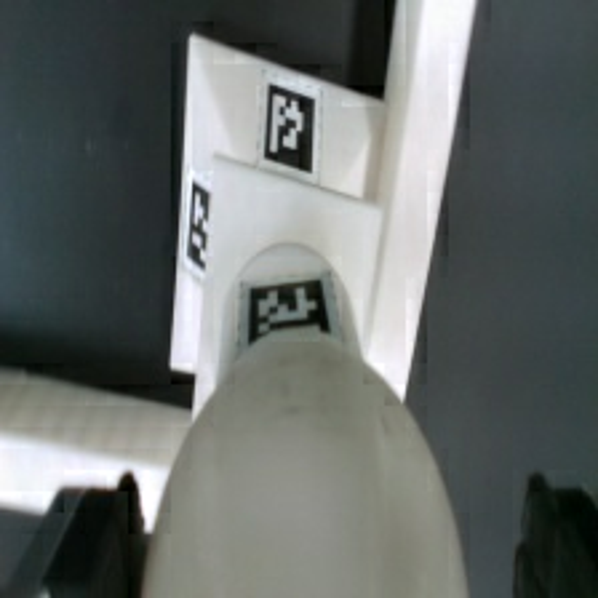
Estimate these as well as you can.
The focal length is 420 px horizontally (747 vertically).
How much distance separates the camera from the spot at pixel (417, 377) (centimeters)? 22.9cm
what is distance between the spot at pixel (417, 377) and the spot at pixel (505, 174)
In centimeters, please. 7.3cm
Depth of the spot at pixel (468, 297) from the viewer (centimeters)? 22.3cm
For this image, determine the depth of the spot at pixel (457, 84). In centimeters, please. 16.5cm
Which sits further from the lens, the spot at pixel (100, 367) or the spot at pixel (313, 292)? the spot at pixel (100, 367)
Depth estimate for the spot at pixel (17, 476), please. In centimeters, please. 17.6cm
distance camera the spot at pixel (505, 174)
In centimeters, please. 21.1cm
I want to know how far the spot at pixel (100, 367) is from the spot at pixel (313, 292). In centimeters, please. 13.7cm
